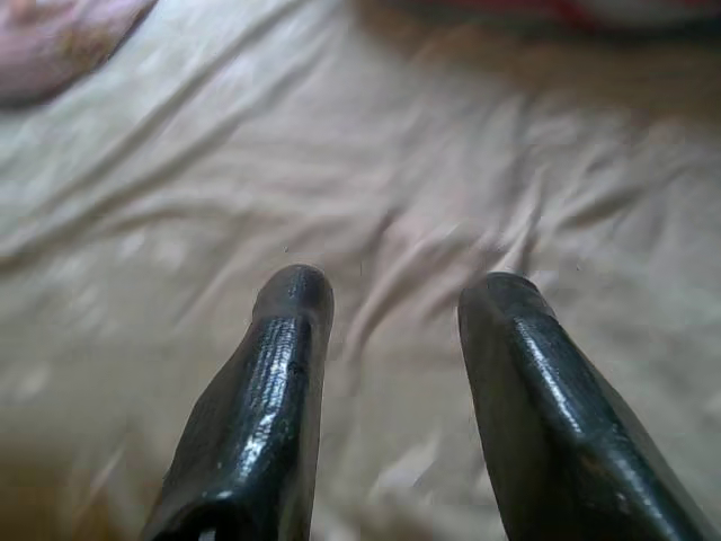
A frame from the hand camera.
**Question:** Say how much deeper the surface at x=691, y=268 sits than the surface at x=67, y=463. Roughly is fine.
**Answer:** roughly 9 centimetres

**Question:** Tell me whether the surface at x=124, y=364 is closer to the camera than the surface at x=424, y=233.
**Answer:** yes

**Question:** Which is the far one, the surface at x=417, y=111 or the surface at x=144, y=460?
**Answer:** the surface at x=417, y=111

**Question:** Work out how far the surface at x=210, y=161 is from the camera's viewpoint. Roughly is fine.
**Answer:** roughly 47 centimetres

